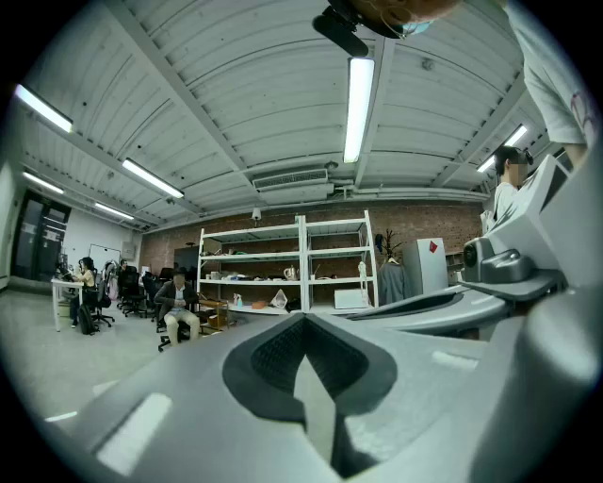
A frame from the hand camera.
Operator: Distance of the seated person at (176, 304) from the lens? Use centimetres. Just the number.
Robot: 139.6
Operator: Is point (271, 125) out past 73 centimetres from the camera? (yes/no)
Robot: Yes.
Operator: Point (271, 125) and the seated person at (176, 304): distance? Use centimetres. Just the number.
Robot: 253.8
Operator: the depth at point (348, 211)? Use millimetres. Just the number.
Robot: 2613
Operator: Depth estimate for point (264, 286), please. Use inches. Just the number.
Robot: 101.5
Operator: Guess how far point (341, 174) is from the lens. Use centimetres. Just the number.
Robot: 235.0
